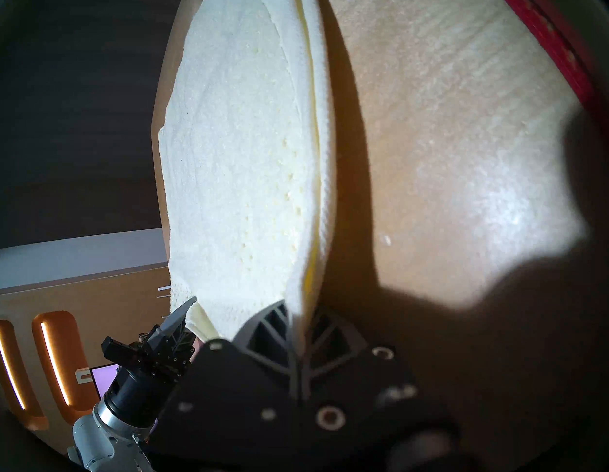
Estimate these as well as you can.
[INFO] distance from camera to the spot at pixel 339,324: 8.9 cm
[INFO] the spot at pixel 189,157 depth from viewpoint: 23.7 cm
[INFO] more distant of the spot at pixel 175,321 / the spot at pixel 339,262: The spot at pixel 175,321
[INFO] the spot at pixel 189,157 to the spot at pixel 129,33 dist: 95.4 cm
[INFO] distance the spot at pixel 285,310 to the spot at pixel 175,321: 23.9 cm
[INFO] the spot at pixel 206,438 distance to camera: 4.2 cm
[INFO] closer to viewer the spot at pixel 285,310 vs the spot at pixel 129,33: The spot at pixel 285,310
